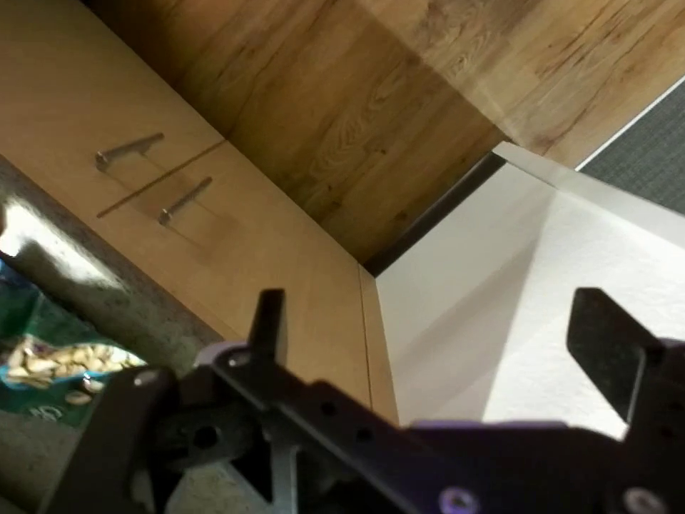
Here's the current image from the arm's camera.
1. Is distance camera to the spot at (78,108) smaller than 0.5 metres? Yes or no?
no
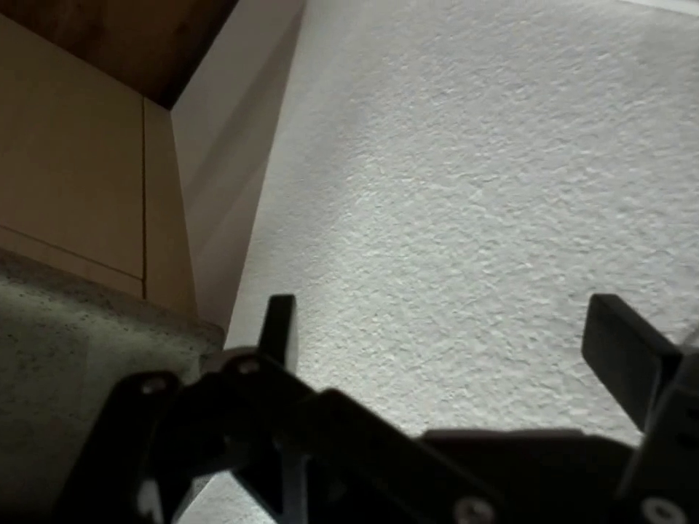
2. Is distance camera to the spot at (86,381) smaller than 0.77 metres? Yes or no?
yes
